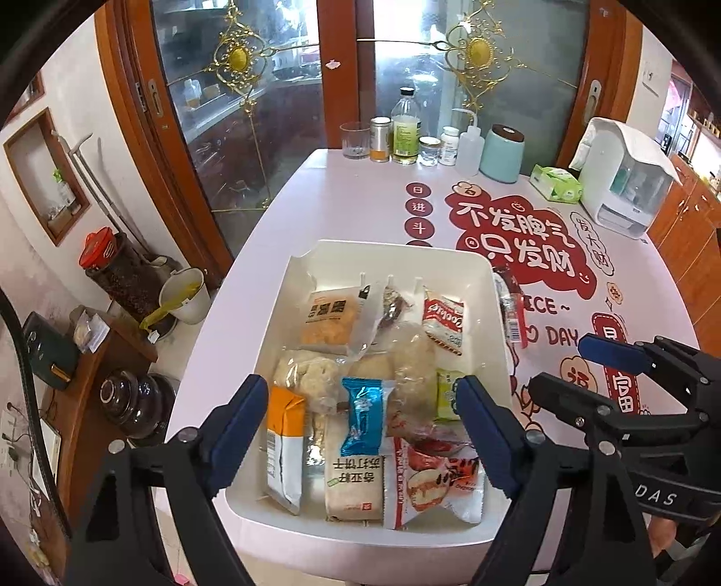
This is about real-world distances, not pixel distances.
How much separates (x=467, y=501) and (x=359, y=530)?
102mm

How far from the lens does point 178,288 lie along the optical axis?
46.85 inches

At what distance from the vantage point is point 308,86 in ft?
1.911

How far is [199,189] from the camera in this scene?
904 mm

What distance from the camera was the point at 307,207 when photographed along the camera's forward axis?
0.527m

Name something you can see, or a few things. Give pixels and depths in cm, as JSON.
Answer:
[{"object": "table", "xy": [343, 207], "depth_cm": 52.2}, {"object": "white bin", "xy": [489, 288], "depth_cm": 30.3}]

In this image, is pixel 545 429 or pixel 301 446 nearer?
pixel 301 446

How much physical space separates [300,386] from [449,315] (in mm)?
207

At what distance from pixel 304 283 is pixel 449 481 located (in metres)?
0.292

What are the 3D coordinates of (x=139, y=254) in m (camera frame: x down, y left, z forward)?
(-0.261, 1.116, 1.070)

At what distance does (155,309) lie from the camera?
1.094 m

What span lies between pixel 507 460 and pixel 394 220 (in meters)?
0.479

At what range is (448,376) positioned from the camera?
11.99 inches

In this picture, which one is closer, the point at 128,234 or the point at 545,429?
the point at 545,429

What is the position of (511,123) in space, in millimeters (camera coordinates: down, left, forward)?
(-502, -421, 557)

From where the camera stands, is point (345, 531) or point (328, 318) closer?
point (345, 531)

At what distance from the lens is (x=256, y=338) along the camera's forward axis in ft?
1.185

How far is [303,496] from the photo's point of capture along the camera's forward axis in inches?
9.61
